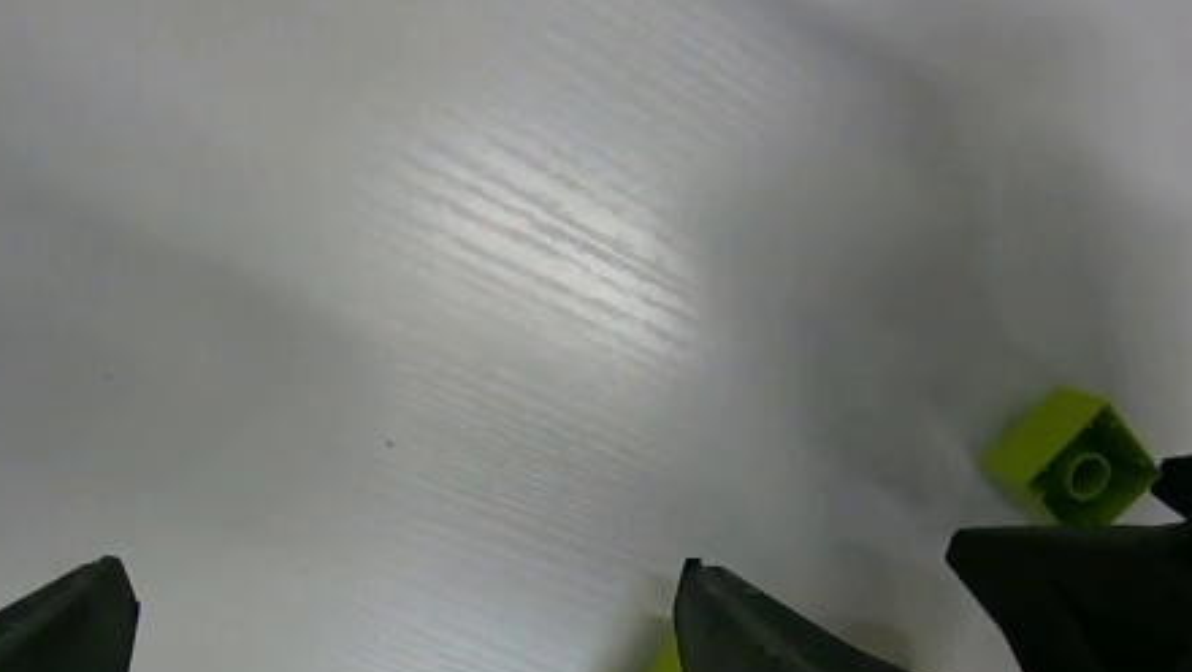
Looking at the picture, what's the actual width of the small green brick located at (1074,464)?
1.5 inches
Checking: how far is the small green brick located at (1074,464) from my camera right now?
11.2 inches
